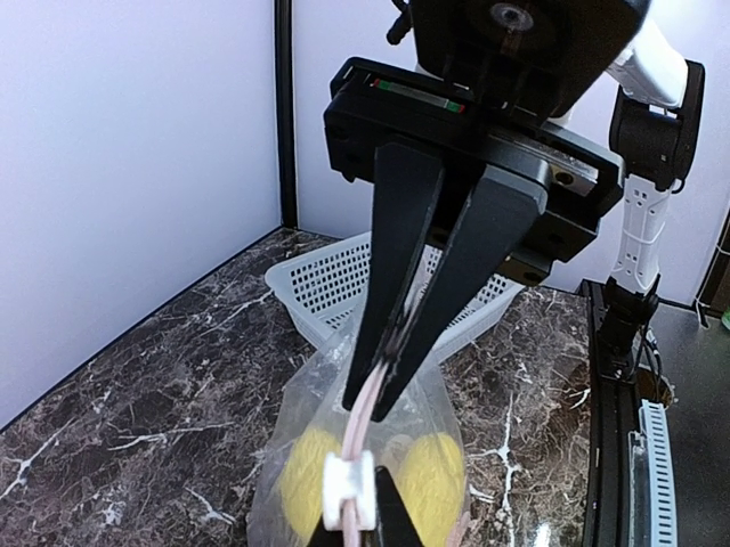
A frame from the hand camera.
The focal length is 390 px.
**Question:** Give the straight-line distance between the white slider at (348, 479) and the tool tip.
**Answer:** about 1.5 centimeters

